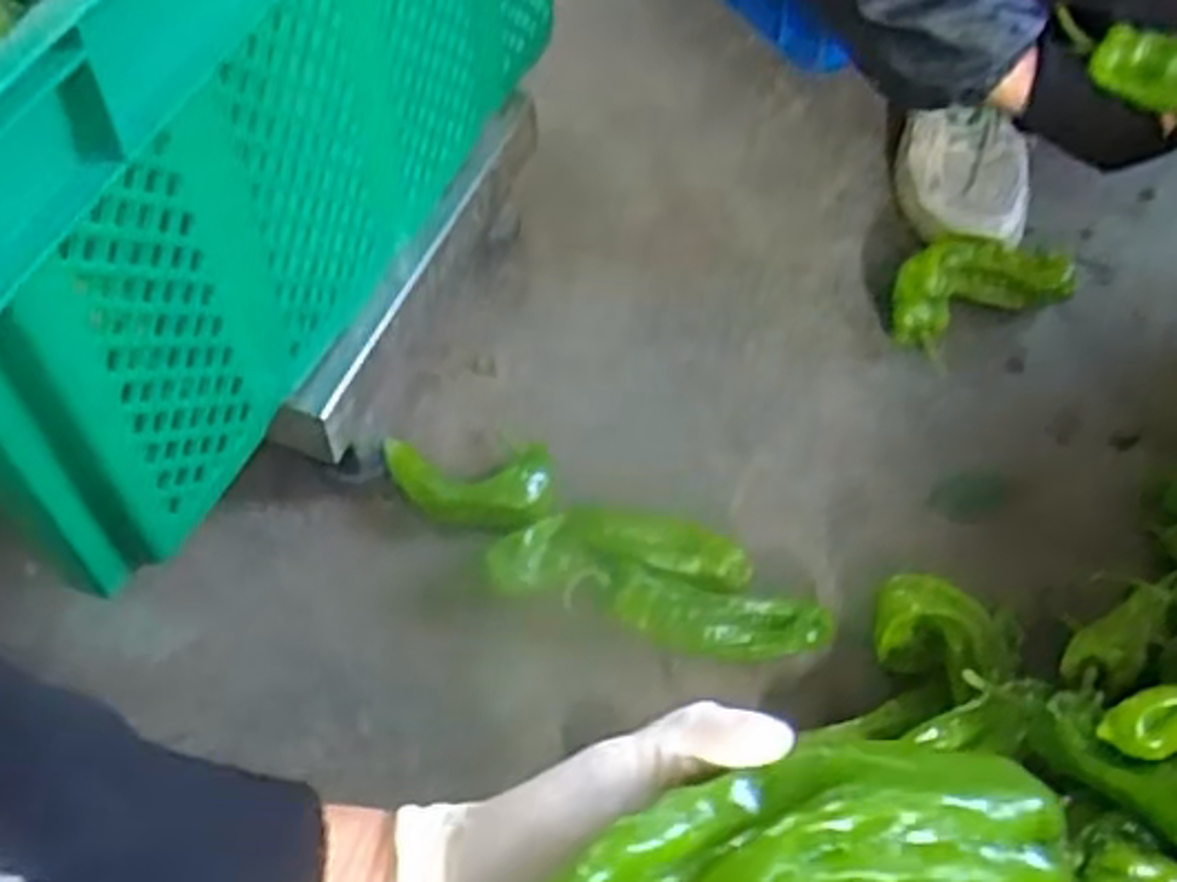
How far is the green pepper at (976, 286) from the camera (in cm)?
94.4
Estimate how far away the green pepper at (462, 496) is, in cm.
81.2
